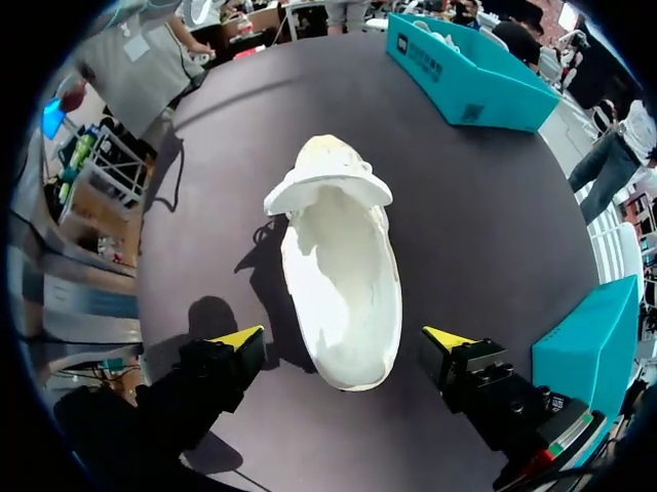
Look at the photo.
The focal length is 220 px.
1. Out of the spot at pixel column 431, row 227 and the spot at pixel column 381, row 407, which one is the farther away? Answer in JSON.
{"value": "spot at pixel column 431, row 227"}
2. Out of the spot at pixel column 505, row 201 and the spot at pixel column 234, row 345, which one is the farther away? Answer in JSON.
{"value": "spot at pixel column 505, row 201"}
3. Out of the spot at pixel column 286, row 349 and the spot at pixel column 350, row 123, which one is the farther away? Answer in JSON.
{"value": "spot at pixel column 350, row 123"}
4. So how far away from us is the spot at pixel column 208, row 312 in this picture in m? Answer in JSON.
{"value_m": 0.251}
